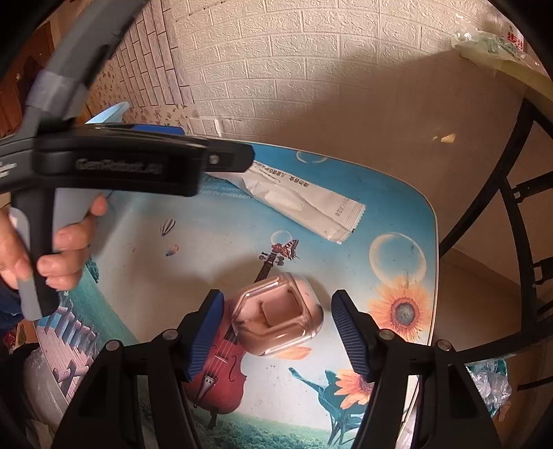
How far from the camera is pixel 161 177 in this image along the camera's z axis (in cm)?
6.9

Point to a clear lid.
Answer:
[278, 314]

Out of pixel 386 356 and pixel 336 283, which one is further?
pixel 336 283

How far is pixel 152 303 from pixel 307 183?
161 mm

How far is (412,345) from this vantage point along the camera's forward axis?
67 mm

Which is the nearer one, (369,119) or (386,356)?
(386,356)

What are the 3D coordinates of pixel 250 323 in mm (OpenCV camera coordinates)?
(-14, 44, 101)

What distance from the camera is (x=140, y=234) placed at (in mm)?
171

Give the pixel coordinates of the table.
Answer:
[397, 207]

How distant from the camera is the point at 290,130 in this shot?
64.3cm

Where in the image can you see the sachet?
[308, 204]

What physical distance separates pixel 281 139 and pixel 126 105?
1.878 feet

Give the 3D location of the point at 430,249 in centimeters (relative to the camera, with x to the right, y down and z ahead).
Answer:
(12.7, 1.0, 14.1)

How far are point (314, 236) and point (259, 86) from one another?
0.625 m

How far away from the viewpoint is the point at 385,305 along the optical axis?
0.121 meters

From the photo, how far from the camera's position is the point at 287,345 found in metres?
0.097

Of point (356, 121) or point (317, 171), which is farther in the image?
point (356, 121)

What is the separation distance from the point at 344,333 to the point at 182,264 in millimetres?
123

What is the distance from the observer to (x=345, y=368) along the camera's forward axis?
101 mm

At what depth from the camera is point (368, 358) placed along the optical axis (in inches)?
2.56
